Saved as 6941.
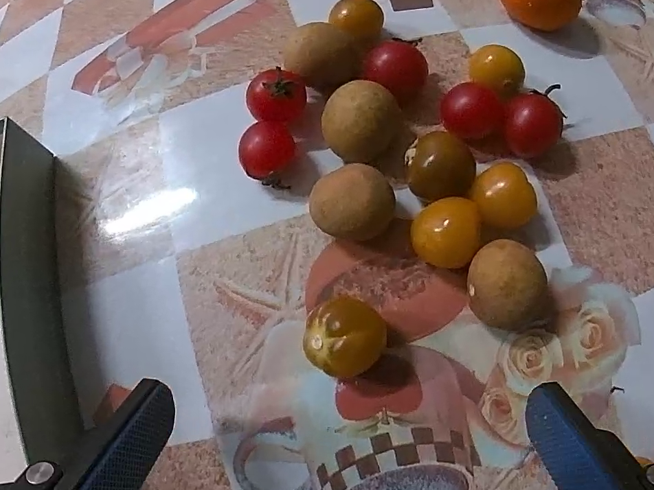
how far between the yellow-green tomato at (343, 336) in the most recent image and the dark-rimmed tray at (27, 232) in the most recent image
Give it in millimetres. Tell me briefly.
I'd say 121 mm.
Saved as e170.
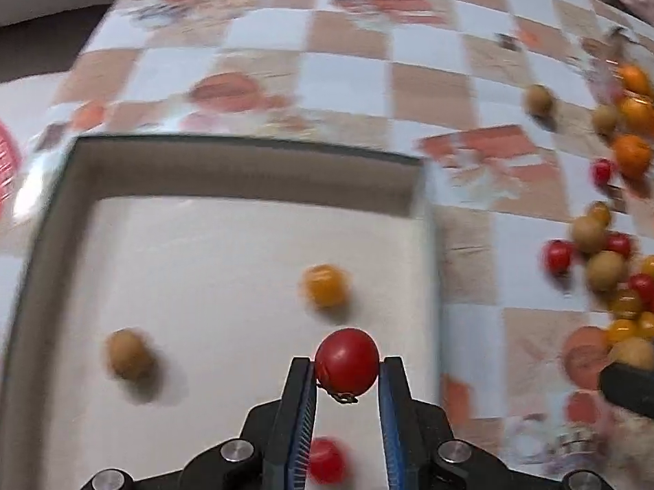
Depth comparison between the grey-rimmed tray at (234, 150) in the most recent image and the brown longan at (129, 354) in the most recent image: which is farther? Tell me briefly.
I'd go with the grey-rimmed tray.
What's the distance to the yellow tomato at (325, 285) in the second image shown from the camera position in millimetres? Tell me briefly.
I'd estimate 202 mm.
